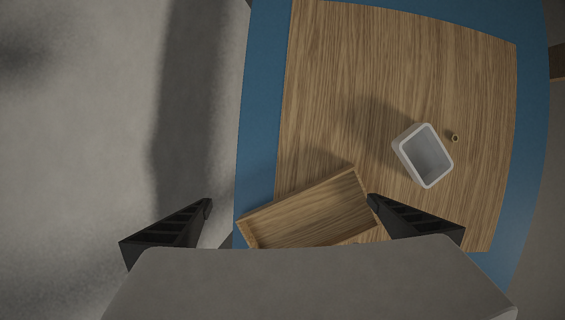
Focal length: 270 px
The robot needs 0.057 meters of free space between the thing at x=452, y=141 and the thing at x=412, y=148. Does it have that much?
No
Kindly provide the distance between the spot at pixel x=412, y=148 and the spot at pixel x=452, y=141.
About 0.072 meters
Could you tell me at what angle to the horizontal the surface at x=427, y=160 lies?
About 0°
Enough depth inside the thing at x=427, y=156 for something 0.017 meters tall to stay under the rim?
Yes
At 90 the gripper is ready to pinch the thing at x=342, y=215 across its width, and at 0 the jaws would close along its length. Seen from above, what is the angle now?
About 26°
